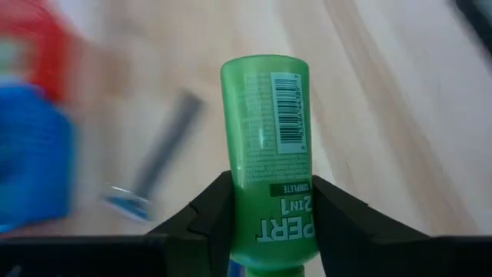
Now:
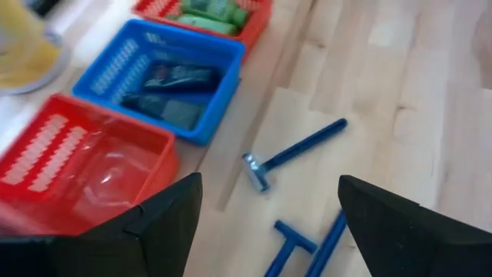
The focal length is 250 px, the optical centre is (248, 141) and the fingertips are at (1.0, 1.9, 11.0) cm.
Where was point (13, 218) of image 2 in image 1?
out of view
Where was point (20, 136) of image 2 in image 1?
out of view
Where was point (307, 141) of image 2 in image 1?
[179, 133]
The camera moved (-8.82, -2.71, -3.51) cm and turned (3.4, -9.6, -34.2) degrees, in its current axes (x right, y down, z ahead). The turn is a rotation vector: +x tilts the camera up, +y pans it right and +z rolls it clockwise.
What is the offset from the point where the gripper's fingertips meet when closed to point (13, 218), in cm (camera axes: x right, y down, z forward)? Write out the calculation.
Match in image 1: out of view, so can't triangulate
Depth by eye ≈ 19.4 cm
Right of the camera ≈ -18.5 cm
Down from the camera ≈ 6.1 cm
From the fingertips = (right, down, depth) - fingertips = (-18.5, 6.1, 19.4) - (1.0, 1.9, 11.0) = (-19.5, 4.2, 8.4) cm
Between the fingers? no
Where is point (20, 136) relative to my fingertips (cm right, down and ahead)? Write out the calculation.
Match in image 1: out of view, so can't triangulate
Depth by eye ≈ 23.3 cm
Right of the camera ≈ -21.5 cm
Down from the camera ≈ -0.4 cm
From the fingertips = (right, down, depth) - fingertips = (-21.5, -0.4, 23.3) - (1.0, 1.9, 11.0) = (-22.5, -2.3, 12.3) cm
Between the fingers? no
